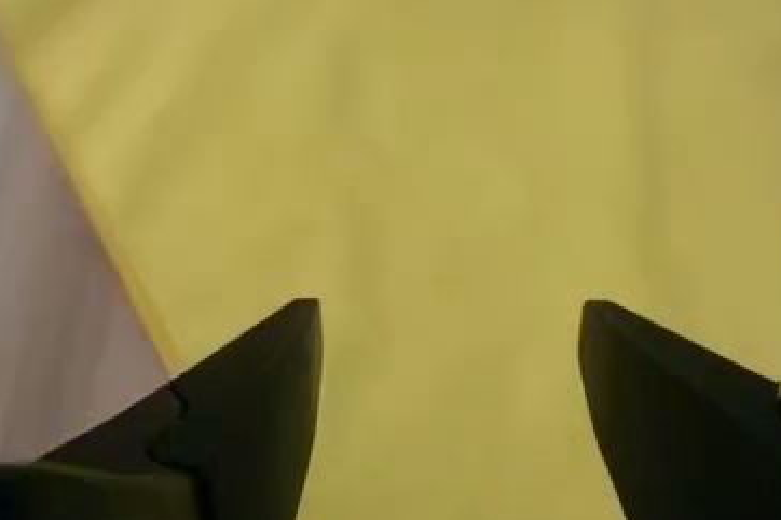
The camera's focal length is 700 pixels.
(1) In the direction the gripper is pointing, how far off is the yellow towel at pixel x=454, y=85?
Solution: Approx. 16.6 cm
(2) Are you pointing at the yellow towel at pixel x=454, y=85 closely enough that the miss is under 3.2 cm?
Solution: Yep
